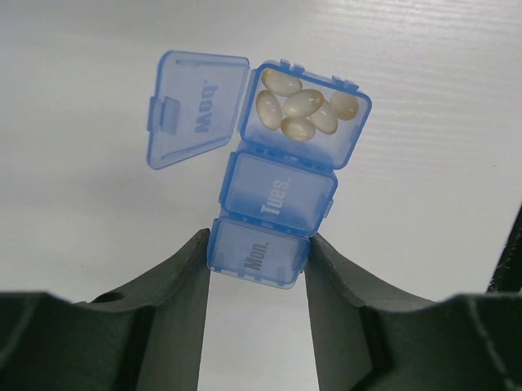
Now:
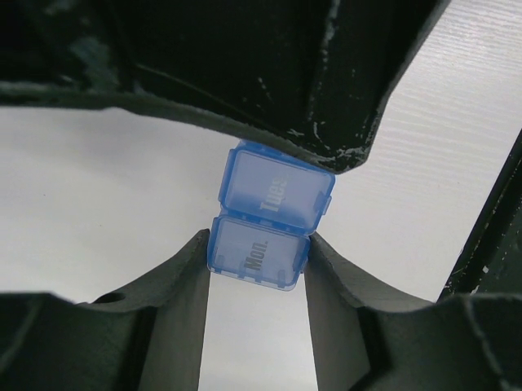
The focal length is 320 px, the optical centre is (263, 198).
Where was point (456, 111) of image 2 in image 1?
[485, 81]
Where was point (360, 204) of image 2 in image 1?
[379, 205]
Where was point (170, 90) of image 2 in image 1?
moved
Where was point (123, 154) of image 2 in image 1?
[94, 183]
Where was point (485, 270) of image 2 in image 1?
out of view
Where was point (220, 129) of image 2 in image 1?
moved
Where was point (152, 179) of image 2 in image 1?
[132, 207]
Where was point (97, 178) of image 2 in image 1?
[69, 214]
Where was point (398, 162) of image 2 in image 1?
[420, 151]
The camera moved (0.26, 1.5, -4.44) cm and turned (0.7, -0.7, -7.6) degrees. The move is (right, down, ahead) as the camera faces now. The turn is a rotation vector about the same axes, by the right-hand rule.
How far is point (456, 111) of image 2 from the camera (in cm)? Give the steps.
In image 1: (485, 81)
Lens distortion: small
Without the rotation = (485, 81) rotated by (-0.7, 0.7, 7.6) degrees = (503, 115)
Parallax in x = 503 - 456 = 47 px
Pixels from centre = 503 - 263 = 240 px
Depth = (focal length * move right - pixels from centre * move ahead) / parallax = (320 * 0.26 - 240 * (-4.44)) / 47 = (83.2 - (-1065.6)) / 47 = 1148.8 / 47 = 24.4 cm
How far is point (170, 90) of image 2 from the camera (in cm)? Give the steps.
In image 1: it moved, so can't triangulate
Depth: about 5.0 cm
